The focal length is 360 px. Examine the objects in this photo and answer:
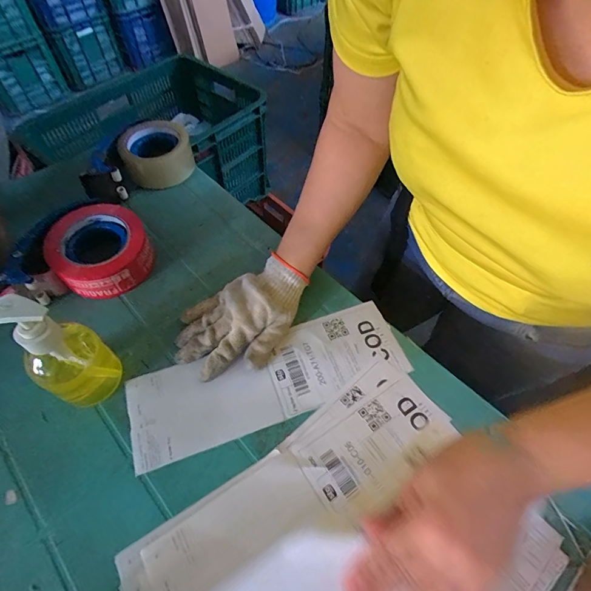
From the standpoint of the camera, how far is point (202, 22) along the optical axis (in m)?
2.194

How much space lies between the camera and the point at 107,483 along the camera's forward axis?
13.55 inches

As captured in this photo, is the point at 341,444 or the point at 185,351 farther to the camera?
the point at 185,351

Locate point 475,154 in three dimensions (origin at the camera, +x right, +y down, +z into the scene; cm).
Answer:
(11.2, -8.7, 22.4)

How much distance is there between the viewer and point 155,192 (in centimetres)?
55.2

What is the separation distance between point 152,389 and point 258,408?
0.382 ft

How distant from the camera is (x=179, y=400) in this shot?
1.267 ft

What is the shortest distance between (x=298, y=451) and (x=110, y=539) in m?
0.182

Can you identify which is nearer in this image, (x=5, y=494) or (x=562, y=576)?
(x=562, y=576)

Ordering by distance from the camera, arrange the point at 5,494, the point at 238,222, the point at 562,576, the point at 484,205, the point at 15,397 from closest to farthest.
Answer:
the point at 484,205 < the point at 562,576 < the point at 5,494 < the point at 15,397 < the point at 238,222

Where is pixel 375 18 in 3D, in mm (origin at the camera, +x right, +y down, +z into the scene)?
(52, -181, 236)

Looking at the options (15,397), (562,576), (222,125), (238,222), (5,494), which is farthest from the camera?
(222,125)

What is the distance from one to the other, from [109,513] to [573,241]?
0.423 metres

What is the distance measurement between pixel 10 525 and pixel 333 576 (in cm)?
29.2

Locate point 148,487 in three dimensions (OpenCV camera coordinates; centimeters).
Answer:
(-13.9, 18.2, 34.3)

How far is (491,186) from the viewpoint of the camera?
9.00 inches

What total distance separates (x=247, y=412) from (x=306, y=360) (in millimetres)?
86

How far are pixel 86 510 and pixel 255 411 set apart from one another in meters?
0.175

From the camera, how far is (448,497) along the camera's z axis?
22.1 cm

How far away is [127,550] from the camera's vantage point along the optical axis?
0.312m

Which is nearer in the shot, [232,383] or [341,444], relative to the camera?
[341,444]

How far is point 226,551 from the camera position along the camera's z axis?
1.017 feet

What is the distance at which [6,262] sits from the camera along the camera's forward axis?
414 millimetres
